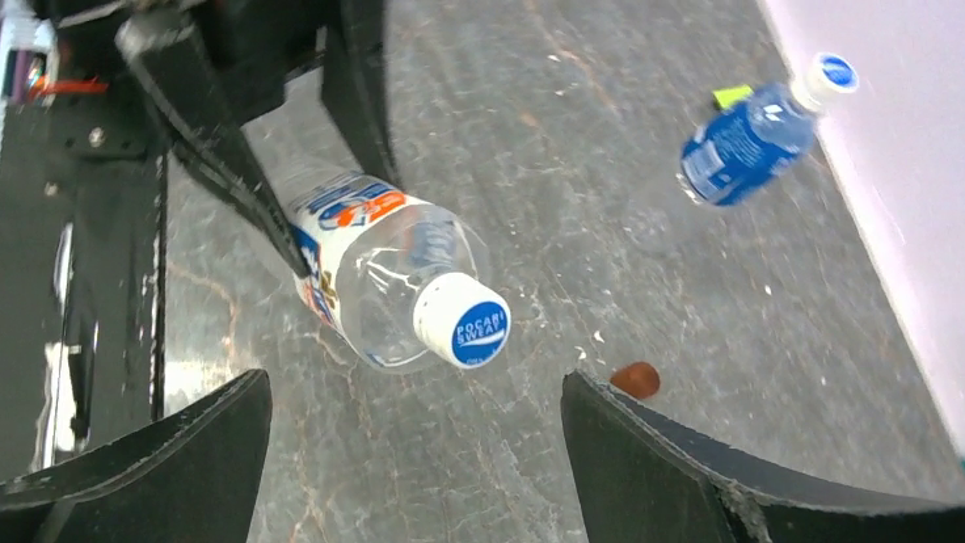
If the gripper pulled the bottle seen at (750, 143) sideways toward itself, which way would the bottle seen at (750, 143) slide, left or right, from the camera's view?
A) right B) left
B) left
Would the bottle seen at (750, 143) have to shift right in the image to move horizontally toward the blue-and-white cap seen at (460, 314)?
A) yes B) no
B) no
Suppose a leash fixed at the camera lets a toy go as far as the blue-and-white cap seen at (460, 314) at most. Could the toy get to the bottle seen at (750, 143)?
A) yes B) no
B) no
